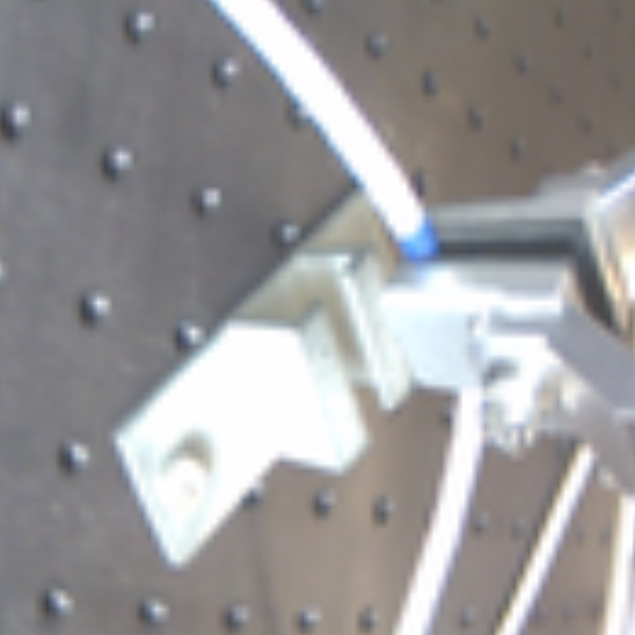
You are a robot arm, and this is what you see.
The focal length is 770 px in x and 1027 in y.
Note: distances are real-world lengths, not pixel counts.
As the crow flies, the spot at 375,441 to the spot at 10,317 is 111 mm.
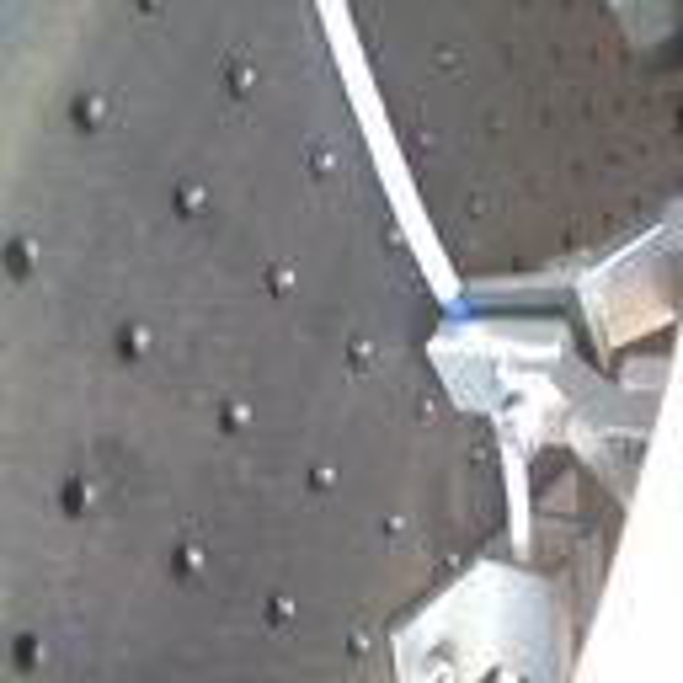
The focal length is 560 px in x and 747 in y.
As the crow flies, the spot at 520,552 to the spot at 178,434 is 103 mm.
